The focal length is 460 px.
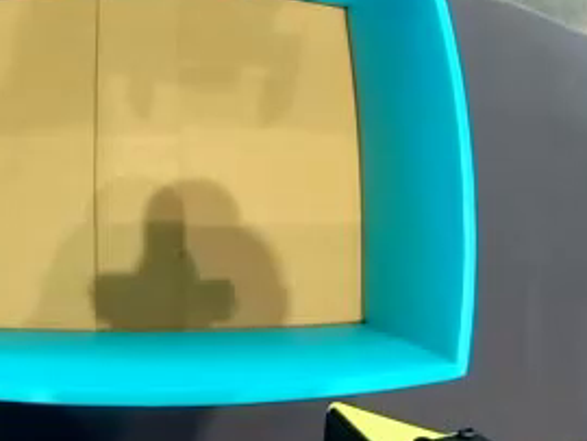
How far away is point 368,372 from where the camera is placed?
0.23 metres

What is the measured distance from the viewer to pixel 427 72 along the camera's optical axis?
0.900 ft

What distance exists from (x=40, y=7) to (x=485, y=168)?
0.42 m

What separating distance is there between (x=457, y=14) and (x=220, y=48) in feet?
0.84

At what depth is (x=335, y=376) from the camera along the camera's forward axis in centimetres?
22.8

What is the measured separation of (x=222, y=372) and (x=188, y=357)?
35mm

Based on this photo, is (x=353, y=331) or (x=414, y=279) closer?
(x=414, y=279)

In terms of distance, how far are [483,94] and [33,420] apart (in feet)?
1.66

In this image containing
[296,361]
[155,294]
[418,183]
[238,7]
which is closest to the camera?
[296,361]

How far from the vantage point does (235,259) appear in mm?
347

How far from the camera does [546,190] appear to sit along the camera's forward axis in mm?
447

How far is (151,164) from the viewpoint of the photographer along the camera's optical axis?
13.02 inches

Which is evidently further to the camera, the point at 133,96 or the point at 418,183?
the point at 133,96

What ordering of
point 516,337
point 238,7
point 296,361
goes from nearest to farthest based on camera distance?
point 296,361, point 238,7, point 516,337

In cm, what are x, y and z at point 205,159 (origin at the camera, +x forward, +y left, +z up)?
(34.3, 6.6, 4.6)

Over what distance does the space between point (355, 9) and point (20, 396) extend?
0.38 meters

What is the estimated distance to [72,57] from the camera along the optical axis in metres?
0.31

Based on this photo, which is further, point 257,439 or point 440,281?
point 257,439

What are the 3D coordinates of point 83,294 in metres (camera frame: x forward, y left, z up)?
(0.311, 0.153, -0.055)

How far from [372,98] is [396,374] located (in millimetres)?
213

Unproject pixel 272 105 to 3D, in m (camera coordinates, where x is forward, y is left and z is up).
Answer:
(0.361, 0.014, 0.091)

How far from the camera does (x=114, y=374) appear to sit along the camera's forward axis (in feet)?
0.71

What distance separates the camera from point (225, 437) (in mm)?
341
